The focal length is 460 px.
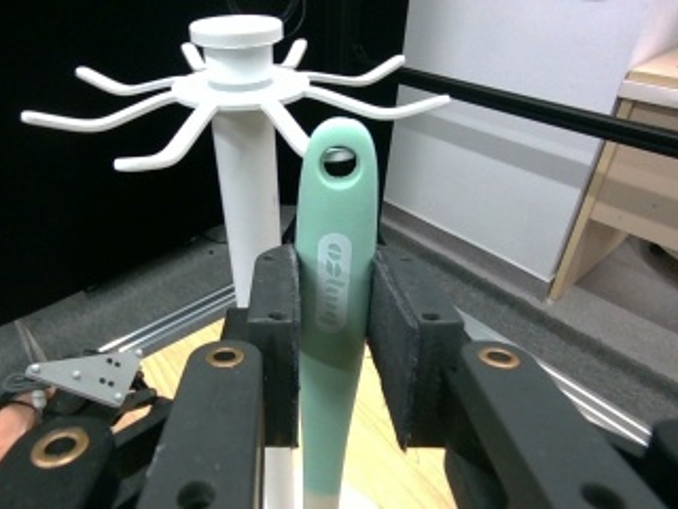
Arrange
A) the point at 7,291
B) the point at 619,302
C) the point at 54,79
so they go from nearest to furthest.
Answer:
1. the point at 54,79
2. the point at 7,291
3. the point at 619,302

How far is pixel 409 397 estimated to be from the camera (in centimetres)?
8.0

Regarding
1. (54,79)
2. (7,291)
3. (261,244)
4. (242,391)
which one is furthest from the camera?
(7,291)

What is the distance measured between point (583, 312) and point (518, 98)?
845 millimetres

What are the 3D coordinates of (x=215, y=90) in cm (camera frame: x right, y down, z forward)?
(-3.6, -4.7, 13.0)

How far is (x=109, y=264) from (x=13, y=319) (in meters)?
0.32

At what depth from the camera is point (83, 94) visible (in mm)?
1129

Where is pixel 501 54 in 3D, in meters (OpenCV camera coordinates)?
(0.471, -0.588, 1.397)

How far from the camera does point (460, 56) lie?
148.3 cm

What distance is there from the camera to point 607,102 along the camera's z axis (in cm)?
126.6

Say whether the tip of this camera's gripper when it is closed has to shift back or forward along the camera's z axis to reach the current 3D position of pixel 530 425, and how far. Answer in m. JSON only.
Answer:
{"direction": "back", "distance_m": 0.055}

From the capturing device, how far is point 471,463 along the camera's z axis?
0.07m

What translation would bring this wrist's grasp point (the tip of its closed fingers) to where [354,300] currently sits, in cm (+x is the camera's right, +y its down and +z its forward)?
(0.6, 0.4, -0.8)

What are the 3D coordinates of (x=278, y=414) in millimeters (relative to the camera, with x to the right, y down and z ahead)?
(-11, 28, 79)

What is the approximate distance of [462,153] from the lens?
1627 millimetres

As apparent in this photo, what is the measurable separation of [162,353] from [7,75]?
2.796ft

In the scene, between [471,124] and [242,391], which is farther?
[471,124]

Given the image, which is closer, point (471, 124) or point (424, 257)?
point (471, 124)

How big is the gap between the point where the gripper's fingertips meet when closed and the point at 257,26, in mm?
71

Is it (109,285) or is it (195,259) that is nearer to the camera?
(109,285)

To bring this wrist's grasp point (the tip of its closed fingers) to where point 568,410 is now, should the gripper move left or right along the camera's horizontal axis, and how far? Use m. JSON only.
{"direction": "right", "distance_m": 0.031}

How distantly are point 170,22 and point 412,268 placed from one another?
4.473ft

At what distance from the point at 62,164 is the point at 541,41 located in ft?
4.43

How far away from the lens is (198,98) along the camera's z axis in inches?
5.03

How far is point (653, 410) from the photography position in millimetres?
1300

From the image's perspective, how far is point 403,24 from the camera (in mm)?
1414

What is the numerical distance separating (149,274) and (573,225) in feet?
4.87
